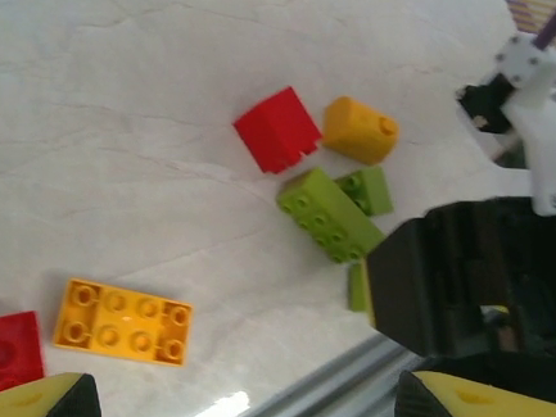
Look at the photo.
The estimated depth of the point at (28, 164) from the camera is 10 in.
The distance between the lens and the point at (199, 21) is 13 in.
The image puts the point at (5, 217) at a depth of 9 in.
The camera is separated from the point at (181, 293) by 11 in.
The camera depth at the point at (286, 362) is 12 in.
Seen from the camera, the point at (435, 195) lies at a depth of 16 in.
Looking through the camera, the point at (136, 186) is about 11 in away.
